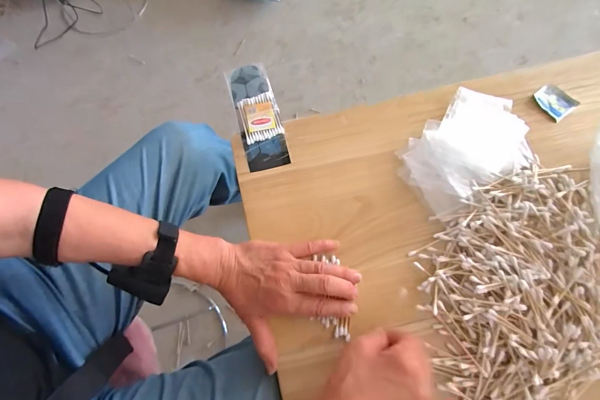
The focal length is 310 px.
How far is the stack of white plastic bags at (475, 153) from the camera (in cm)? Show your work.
Endpoints: (401, 175), (512, 101)
True size ≈ 18.5 cm
Apparent size = √((512 − 401)² + (175 − 101)²) = 133 px
Depth = focal length × true size / apparent size = 310 × 18.5 / 133 = 43.1 cm
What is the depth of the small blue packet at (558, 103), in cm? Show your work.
Endpoints: (539, 88), (569, 114)
True size ≈ 5.8 cm
Apparent size = √((569 − 539)² + (114 − 88)²) = 40 px
Depth = focal length × true size / apparent size = 310 × 5.8 / 40 = 45.0 cm
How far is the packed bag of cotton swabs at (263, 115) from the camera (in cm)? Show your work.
Endpoints: (252, 96), (267, 140)
True size ≈ 6.9 cm
Apparent size = √((267 − 252)² + (140 − 96)²) = 46 px
Depth = focal length × true size / apparent size = 310 × 6.9 / 46 = 46.5 cm
